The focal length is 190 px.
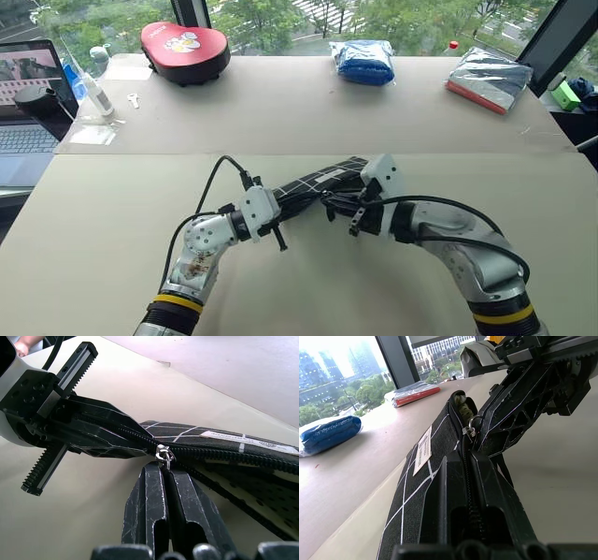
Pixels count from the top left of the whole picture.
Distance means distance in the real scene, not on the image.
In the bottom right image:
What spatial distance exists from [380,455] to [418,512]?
0.239 metres

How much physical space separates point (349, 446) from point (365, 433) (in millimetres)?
60

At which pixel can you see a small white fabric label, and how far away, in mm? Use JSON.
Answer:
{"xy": [422, 451], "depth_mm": 168}

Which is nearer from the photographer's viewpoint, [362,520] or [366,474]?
[362,520]

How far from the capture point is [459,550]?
0.051 metres

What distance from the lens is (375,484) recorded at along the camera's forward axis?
0.253 metres

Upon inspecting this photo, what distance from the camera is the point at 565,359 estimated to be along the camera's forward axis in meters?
0.104

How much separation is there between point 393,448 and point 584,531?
0.294 meters

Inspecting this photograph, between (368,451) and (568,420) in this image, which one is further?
(368,451)

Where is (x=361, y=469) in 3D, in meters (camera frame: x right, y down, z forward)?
(-0.140, 0.033, 0.301)

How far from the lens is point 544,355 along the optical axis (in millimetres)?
111

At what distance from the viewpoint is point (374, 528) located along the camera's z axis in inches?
7.20

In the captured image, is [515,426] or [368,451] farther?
[368,451]

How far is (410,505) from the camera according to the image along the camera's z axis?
128 millimetres

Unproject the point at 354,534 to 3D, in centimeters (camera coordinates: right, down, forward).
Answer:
(-9.3, 8.5, 18.5)

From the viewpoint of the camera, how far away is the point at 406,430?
1.293ft

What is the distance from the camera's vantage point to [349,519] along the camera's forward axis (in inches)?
8.11

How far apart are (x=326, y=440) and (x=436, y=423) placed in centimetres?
36.2
